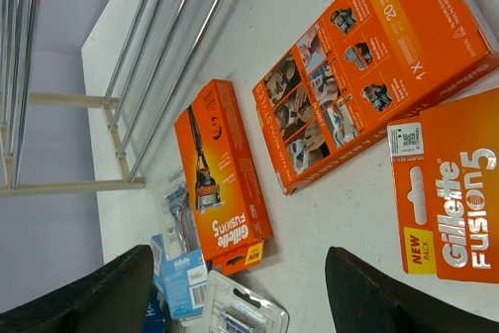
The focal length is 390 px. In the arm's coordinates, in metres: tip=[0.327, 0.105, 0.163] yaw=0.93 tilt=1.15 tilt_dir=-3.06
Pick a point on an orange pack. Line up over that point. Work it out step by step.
Orange pack: pixel (227, 198)
Spot straight below the gripper: (431, 214)
Error right in the image ≈ -0.212 m
Error up in the image ≈ -0.012 m, after correcting for the viewing angle (in raw pixels, the point is above the landing spot)
Image right, in the arm's axes = (cos(yaw), sin(yaw)) = (cos(0.93), sin(0.93)) = (0.598, 0.802)
Image up, in the arm's axes = (-sin(yaw), cos(yaw)) = (-0.802, 0.598)
Move = error right · image right + error up · image up = -0.212 · (0.598, 0.802) + (-0.012) · (-0.802, 0.598) = (-0.117, -0.177) m
Goal = tip + move = (0.327, 0.105) + (-0.117, -0.177) = (0.210, -0.072) m
Distance to move = √((-0.117)² + (-0.177)²) = 0.212 m
Already lined up (within 0.02 m)? 0.212 ≥ 0.02, so no
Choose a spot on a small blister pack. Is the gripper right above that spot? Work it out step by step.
Small blister pack: pixel (245, 326)
Spot straight below the gripper: (431, 214)
Error right in the image ≈ -0.181 m
Error up in the image ≈ -0.137 m
Image right, in the arm's axes = (cos(yaw), sin(yaw)) = (cos(0.93), sin(0.93)) = (0.598, 0.802)
Image up, in the arm's axes = (-sin(yaw), cos(yaw)) = (-0.802, 0.598)
Move = error right · image right + error up · image up = -0.181 · (0.598, 0.802) + (-0.137) · (-0.802, 0.598) = (0.002, -0.227) m
Goal = tip + move = (0.327, 0.105) + (0.002, -0.227) = (0.329, -0.122) m
Distance to move = √(0.002² + (-0.227)²) = 0.227 m
Lined up (within 0.02 m)? 0.227 ≥ 0.02, so no
